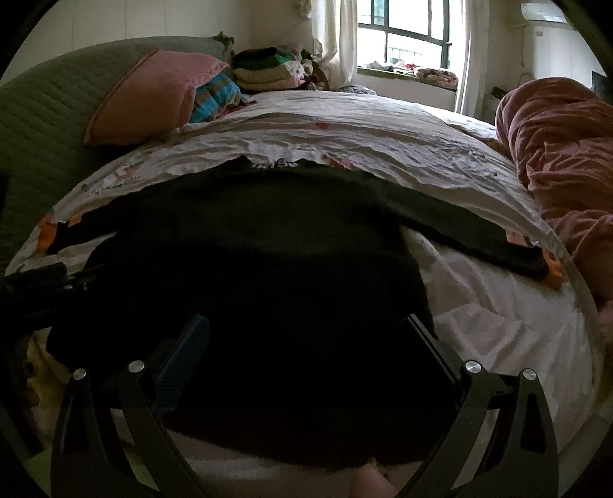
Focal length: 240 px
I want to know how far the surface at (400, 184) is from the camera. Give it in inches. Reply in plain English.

The surface at (400, 184) sits 15.8 inches from the camera.

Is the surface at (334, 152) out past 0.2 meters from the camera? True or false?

True.

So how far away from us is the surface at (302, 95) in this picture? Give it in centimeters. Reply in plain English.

The distance from the camera to the surface at (302, 95) is 125.3 centimeters.

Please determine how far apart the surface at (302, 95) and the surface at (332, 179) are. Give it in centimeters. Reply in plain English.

The surface at (332, 179) lies at a distance from the surface at (302, 95) of about 123.1 centimeters.

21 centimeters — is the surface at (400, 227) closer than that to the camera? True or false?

False.

